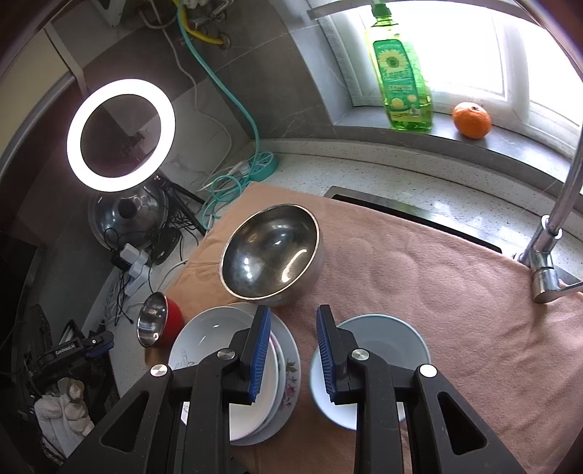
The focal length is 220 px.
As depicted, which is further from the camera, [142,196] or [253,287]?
[142,196]

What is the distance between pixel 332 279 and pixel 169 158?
561 millimetres

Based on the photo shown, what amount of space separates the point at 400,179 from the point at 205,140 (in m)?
0.55

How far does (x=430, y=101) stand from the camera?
26.7 centimetres

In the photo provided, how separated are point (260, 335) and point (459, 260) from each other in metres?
0.27

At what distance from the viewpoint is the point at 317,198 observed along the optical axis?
406 mm

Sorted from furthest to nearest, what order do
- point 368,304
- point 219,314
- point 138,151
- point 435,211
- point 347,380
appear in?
point 138,151 → point 435,211 → point 219,314 → point 368,304 → point 347,380

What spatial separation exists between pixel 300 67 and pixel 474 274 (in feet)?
1.55

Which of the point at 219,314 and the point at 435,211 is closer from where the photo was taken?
the point at 219,314

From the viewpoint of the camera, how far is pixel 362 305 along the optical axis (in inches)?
10.24

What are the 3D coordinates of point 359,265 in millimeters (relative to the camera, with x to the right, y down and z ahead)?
(90, 16, 294)

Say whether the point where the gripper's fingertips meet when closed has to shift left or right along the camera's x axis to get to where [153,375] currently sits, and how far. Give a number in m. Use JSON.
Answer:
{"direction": "left", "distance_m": 0.050}

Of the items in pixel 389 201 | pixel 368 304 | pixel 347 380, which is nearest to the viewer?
pixel 347 380

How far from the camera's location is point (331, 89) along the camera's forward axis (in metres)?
0.40

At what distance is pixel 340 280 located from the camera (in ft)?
0.96

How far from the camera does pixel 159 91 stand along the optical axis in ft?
1.01

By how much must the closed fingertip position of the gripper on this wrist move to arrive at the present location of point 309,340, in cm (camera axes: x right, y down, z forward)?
(2.0, 7.3, 13.9)

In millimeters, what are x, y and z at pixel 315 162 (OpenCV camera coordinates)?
(56, -229, 535)

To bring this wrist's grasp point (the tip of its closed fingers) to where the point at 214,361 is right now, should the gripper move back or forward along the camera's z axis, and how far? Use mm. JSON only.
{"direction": "back", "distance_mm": 57}

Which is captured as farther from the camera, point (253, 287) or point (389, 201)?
point (389, 201)

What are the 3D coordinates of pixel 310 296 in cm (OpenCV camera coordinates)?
(2.4, 5.8, 29.8)

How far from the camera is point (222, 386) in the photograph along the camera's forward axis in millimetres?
62

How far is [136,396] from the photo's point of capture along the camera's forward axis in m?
0.05

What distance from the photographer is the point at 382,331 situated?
0.19 meters

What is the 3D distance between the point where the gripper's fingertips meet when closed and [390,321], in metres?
0.10

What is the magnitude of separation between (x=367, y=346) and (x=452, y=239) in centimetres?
18.7

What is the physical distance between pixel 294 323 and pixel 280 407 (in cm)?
11.4
